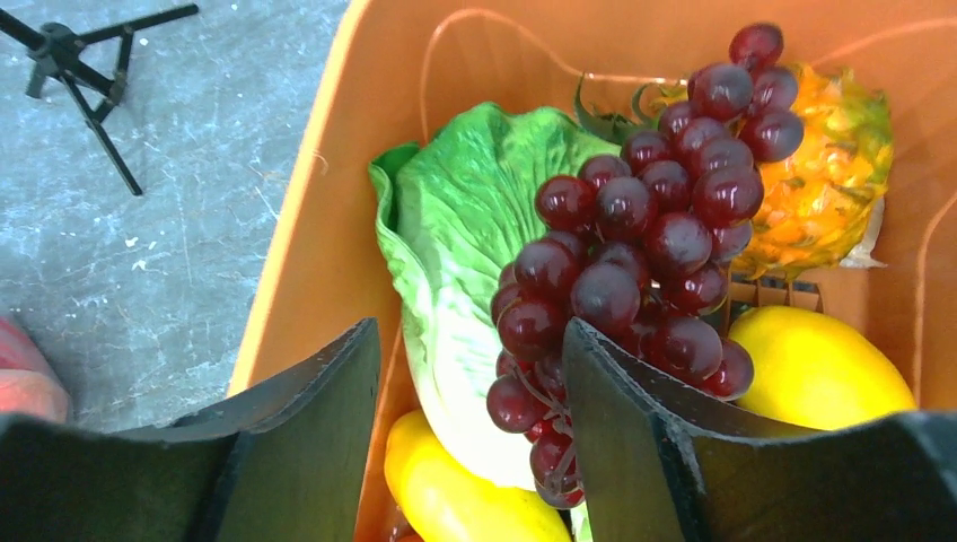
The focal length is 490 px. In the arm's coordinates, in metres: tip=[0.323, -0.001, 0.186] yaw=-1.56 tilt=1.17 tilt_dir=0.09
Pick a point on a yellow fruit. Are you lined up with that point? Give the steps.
Yellow fruit: pixel (456, 508)
Going straight down, the gripper lands at: (501, 350)
Offset right in the image ≈ -0.028 m
Offset up in the image ≈ -0.070 m
Image right, in the arm's axes = (cos(yaw), sin(yaw)) = (cos(-1.56), sin(-1.56)) = (0.011, -1.000)
Image up, in the arm's axes = (-sin(yaw), cos(yaw)) = (1.000, 0.011)
Move = offset right × image right + offset up × image up = -0.028 × (0.011, -1.000) + (-0.070) × (1.000, 0.011) = (-0.070, 0.027) m
Goal = tip + move = (0.323, -0.001) + (-0.070, 0.027) = (0.253, 0.026) m
Distance to move = √((-0.070)² + 0.027²) = 0.075 m
Lined up (within 0.02 m)? 0.075 ≥ 0.02, so no
